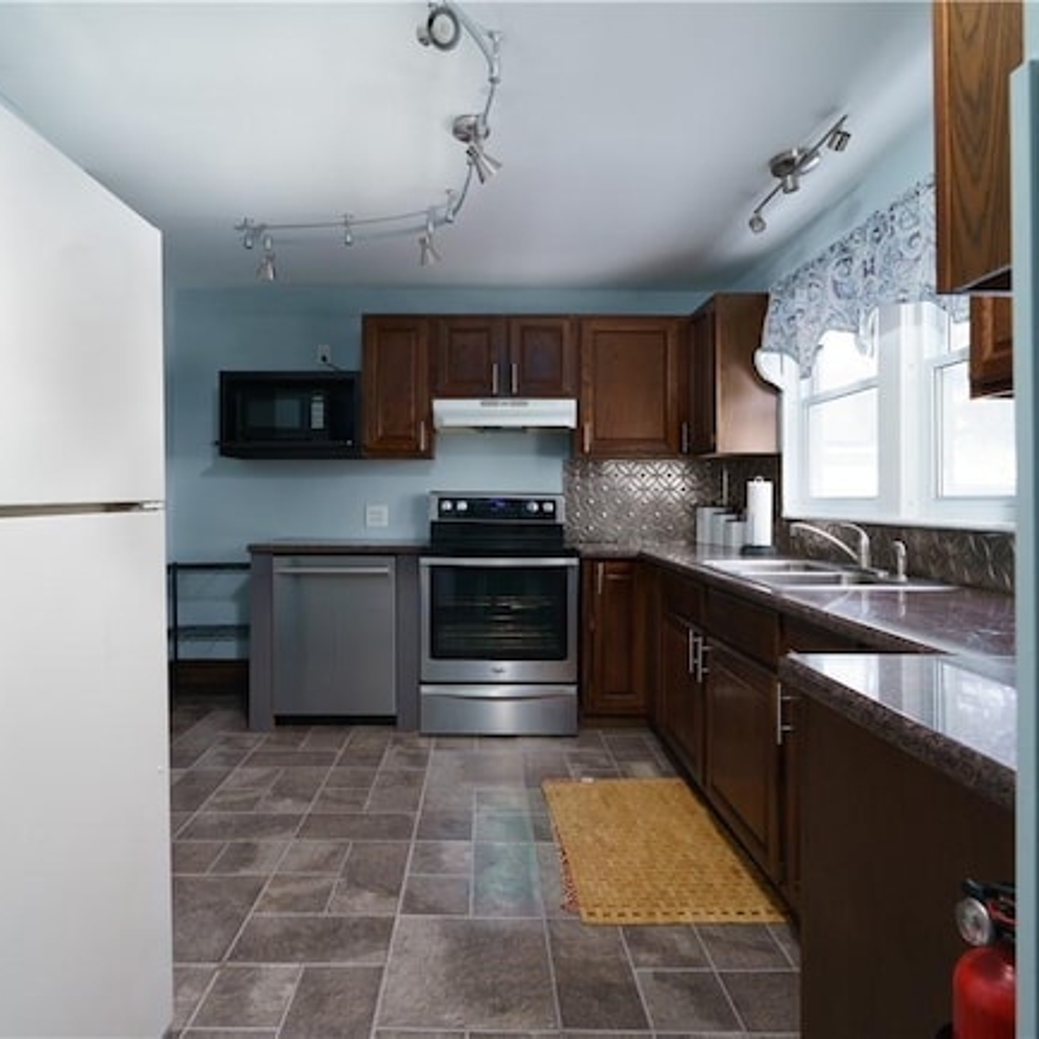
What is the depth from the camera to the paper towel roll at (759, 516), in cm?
331.4
